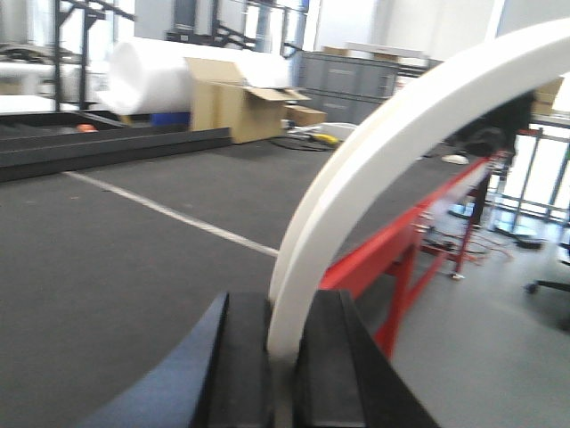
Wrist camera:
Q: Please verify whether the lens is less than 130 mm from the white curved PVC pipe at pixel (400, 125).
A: yes
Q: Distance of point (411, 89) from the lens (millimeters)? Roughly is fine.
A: ~95 mm
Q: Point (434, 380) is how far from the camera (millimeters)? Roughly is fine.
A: ~2466 mm
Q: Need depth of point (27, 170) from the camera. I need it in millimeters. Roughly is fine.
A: ~1161 mm
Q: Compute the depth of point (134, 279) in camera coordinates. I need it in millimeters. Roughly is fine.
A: ~753 mm
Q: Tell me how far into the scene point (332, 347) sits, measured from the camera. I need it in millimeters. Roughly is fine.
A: ~81 mm
